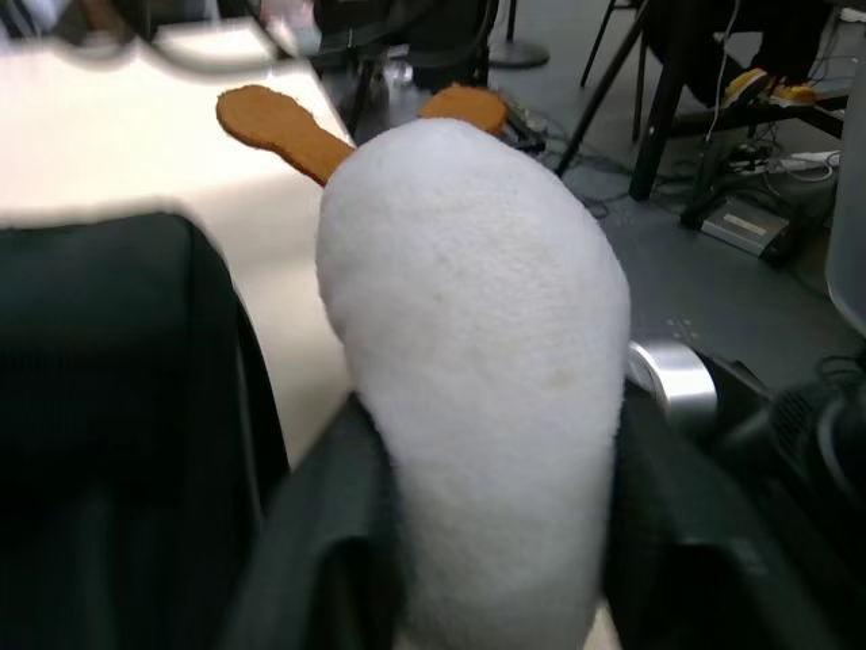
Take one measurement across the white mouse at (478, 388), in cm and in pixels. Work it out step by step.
Physical size ≈ 3.4 cm
Opposite edges: (372, 414), (623, 354)
Size in the image = √((623 - 372)² + (414 - 354)²) = 258 px
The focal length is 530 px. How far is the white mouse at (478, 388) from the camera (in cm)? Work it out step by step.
Distance from the camera = focal length · physical size / size in the image = 530 · 3.4 / 258 = 7.0 cm
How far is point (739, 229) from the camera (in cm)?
143.9
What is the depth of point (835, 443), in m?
0.226
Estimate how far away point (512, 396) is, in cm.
6.4
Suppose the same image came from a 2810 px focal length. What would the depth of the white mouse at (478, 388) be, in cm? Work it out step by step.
Distance from the camera = focal length · physical size / size in the image = 2810 · 3.4 / 258 = 37.0 cm
